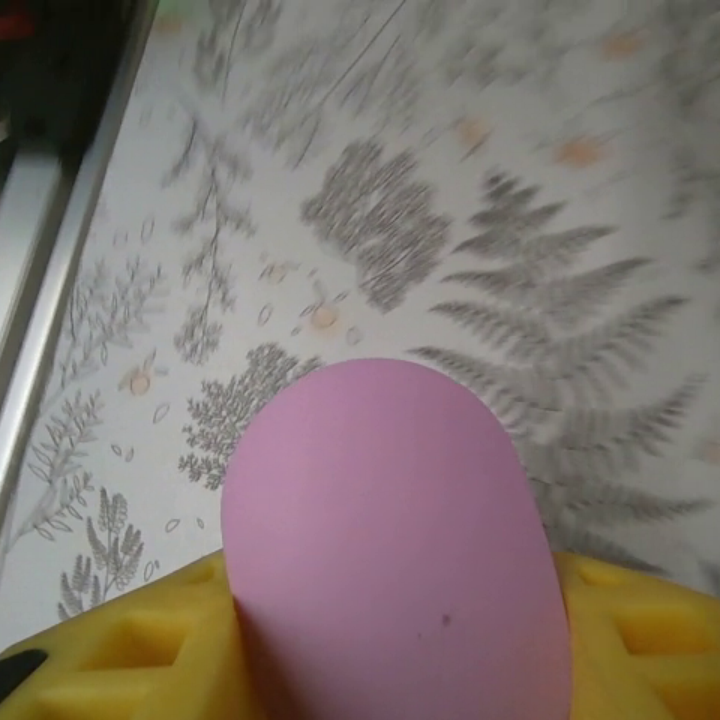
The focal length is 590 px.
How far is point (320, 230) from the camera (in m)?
0.230
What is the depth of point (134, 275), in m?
0.228
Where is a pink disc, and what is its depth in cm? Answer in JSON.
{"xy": [396, 588], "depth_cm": 7.0}
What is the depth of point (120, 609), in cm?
7.2
